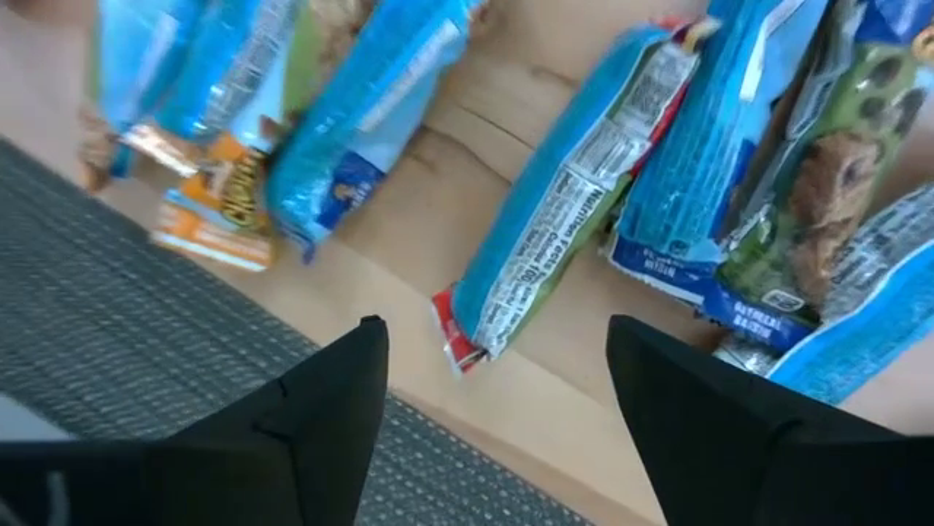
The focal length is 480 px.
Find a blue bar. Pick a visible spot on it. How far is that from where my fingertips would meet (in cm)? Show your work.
Where the fingertips would meet: at (510, 342), depth ~ 10.9 cm
Blue bar: at (547, 240), depth ~ 15.1 cm
Forward = object depth - fingertip depth = 15.1 - 10.9 = 4.2 cm
Right of the fingertips ~ 1.6 cm
Down from the fingertips ~ -2.5 cm
Total distance = sqrt(forward**2 + right**2 + down**2) = sqrt(4.2**2 + 1.6**2 + (-2.5)**2) = 5.1 cm
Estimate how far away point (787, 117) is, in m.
0.136
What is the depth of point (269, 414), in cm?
6.3
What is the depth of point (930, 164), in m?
0.142
